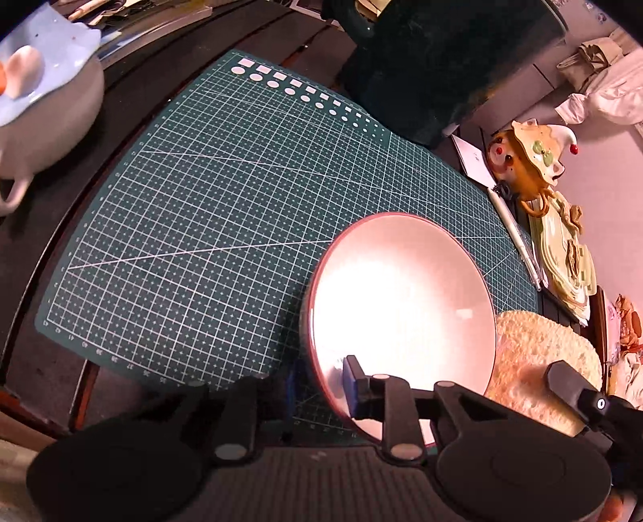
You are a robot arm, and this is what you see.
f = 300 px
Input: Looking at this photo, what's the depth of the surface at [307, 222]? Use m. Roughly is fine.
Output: 0.20m.
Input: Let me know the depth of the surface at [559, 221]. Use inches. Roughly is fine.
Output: 15in.
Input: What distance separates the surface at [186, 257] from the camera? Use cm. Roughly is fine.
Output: 16cm.
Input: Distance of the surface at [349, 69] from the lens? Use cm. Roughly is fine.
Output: 26cm.
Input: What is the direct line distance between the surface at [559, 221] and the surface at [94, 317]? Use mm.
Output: 601mm.
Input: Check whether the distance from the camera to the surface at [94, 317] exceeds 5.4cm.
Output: Yes.
